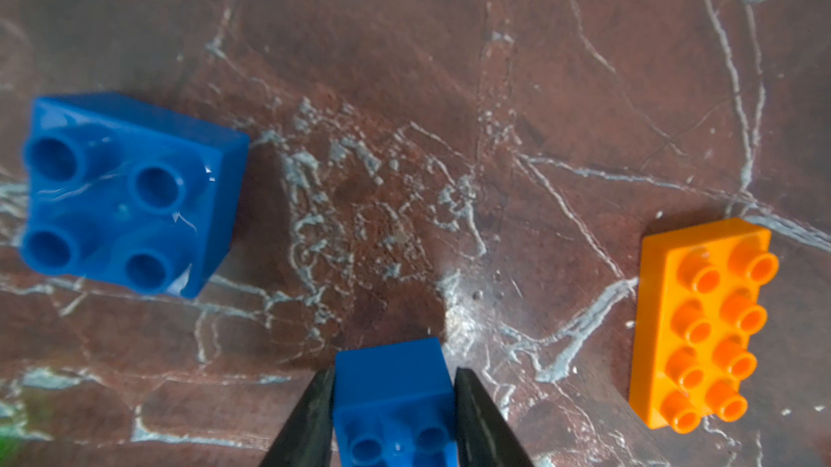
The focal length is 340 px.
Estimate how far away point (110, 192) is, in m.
0.063
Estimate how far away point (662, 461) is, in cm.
13.4
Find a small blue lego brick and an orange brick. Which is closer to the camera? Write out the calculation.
Small blue lego brick: pixel (133, 171), depth ≈ 5.8 cm
Orange brick: pixel (708, 265), depth ≈ 9.2 cm
Depths: 5.8 < 9.2
Closer to the camera: small blue lego brick
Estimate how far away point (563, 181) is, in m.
0.094
